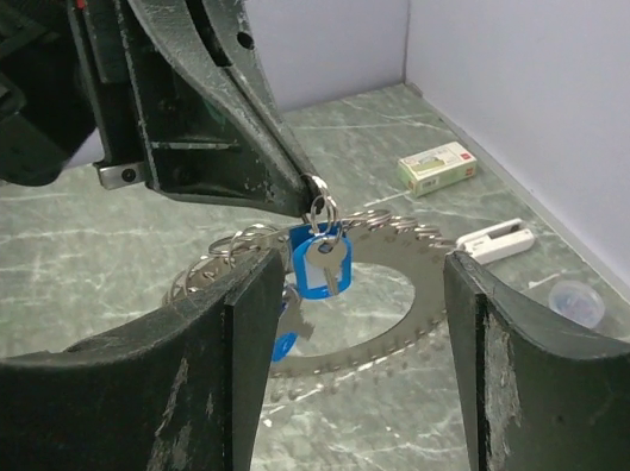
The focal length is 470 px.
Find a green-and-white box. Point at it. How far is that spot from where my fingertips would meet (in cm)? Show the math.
Where the fingertips would meet: pixel (371, 254), depth ≈ 14.9 cm
Green-and-white box: pixel (437, 168), depth ≈ 70.7 cm
Ahead = object depth - fingertip depth = 70.7 - 14.9 = 55.8 cm
Right of the fingertips ≈ 8.7 cm
Down from the fingertips ≈ -6.7 cm
Total distance = sqrt(ahead^2 + right^2 + down^2) = sqrt(55.8^2 + 8.7^2 + (-6.7)^2) = 56.9 cm
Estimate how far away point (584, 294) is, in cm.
53.1
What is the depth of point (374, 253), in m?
0.184
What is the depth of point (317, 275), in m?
0.177
